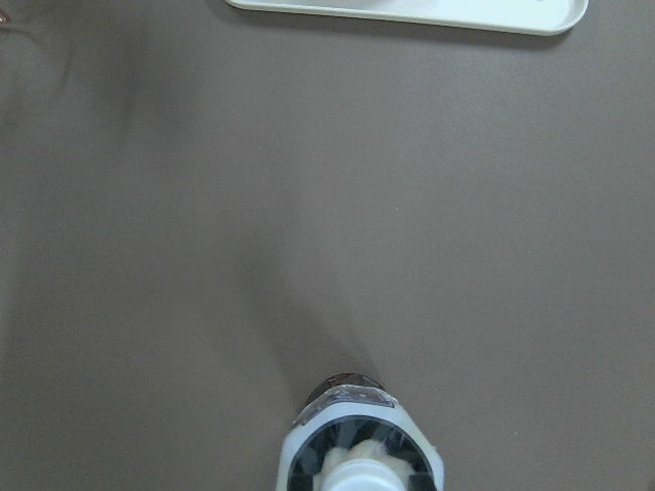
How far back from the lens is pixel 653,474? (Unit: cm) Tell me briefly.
From the lens, pixel 653,474 is about 33.0 centimeters away.
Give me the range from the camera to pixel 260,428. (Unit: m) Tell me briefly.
The depth of pixel 260,428 is 0.335 meters.
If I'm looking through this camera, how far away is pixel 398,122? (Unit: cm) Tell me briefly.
Relative to the camera, pixel 398,122 sits at a depth of 37.2 centimeters.
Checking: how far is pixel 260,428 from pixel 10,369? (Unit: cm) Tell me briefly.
As the crow flies, pixel 260,428 to pixel 10,369 is 18.5 centimeters.
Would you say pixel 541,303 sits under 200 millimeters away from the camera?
no
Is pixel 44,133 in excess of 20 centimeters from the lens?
yes
